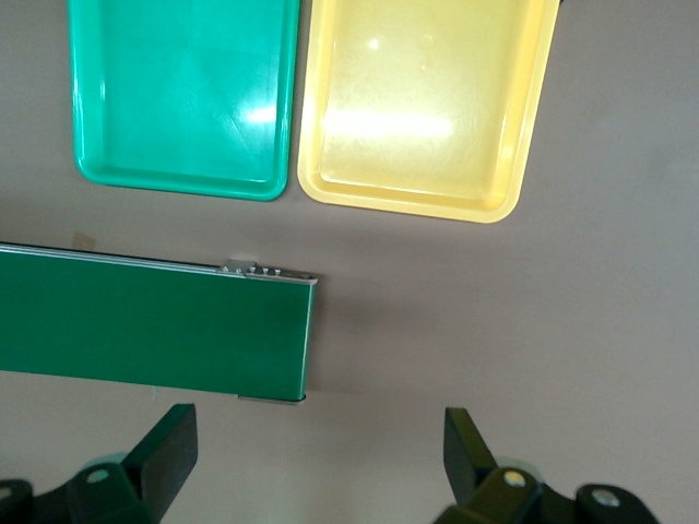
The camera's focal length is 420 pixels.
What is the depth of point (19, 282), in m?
0.481
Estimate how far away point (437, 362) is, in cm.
57.8
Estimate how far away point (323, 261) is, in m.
0.547
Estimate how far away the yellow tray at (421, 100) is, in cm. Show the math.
True size ≈ 26.5 cm
Edge pixels: (304, 91), (535, 112)
Size in the image = √((535 − 304)² + (112 − 91)²) = 232 px
Depth = focal length × true size / size in the image = 420 × 26.5 / 232 = 48.0 cm
